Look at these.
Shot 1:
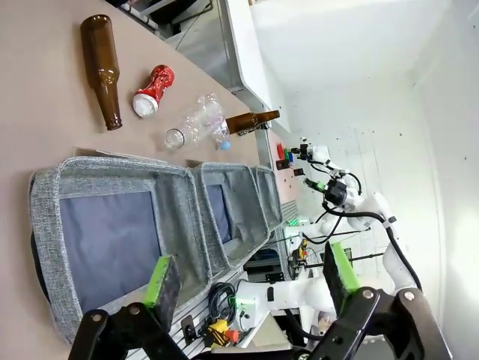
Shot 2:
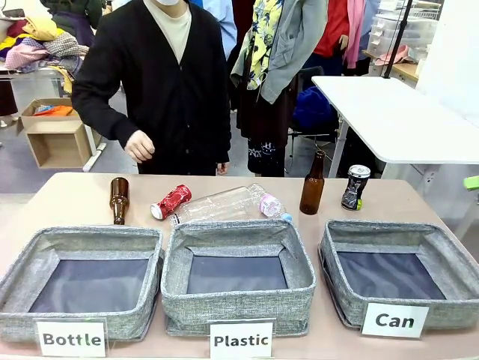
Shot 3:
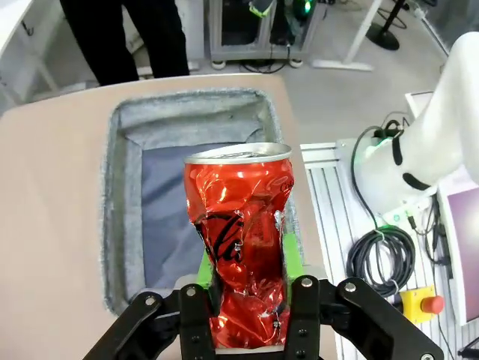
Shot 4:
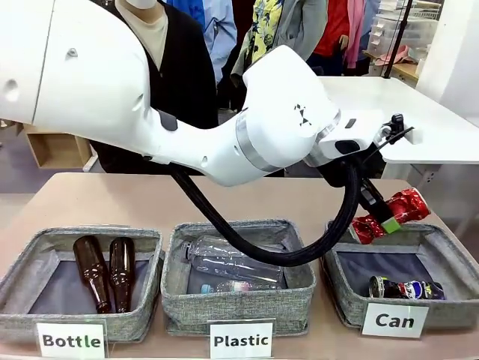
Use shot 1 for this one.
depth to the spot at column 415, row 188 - 2.98 m
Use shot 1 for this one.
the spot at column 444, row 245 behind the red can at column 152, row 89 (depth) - 2.28 m
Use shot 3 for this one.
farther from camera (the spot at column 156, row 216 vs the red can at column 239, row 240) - the spot at column 156, row 216
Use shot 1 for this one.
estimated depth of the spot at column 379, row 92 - 3.13 m
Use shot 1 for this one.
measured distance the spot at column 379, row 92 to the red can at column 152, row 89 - 3.49 m
